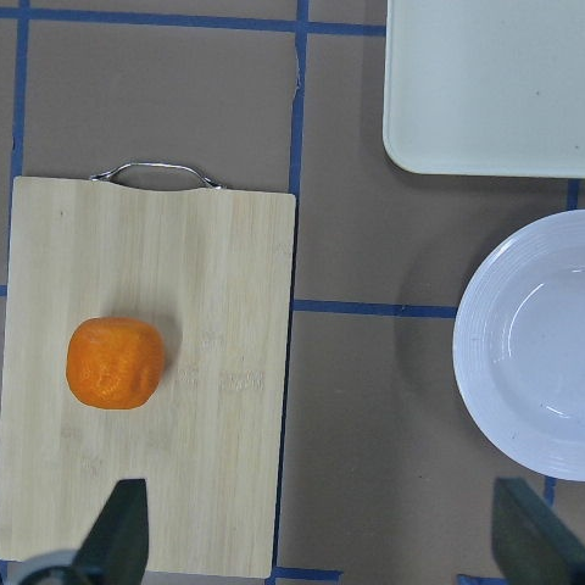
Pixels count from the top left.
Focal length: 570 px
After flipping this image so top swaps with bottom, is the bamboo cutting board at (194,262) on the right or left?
Left
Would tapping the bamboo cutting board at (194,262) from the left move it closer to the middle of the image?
Yes
